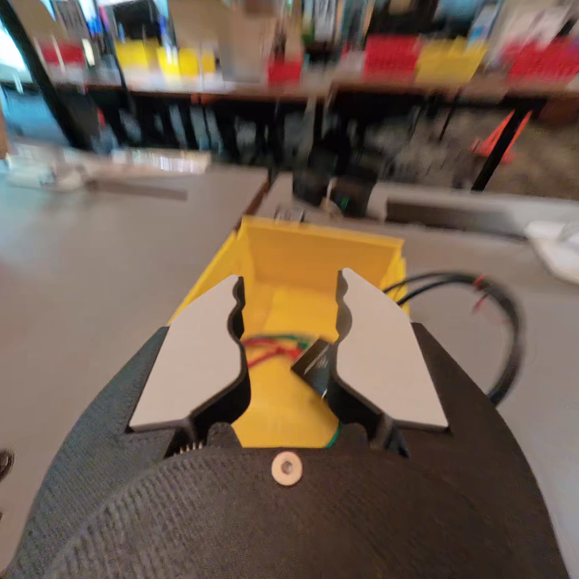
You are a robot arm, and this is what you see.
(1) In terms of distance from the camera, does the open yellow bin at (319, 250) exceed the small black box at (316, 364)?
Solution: Yes
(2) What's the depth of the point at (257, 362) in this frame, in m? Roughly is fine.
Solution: 0.31 meters
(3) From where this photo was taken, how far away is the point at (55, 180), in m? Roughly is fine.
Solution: 0.64 meters
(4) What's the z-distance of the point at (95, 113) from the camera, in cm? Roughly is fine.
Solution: 217 centimeters
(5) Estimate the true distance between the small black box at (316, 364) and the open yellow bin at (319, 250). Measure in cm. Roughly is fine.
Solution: 16 centimeters
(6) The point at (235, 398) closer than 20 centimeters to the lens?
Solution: Yes
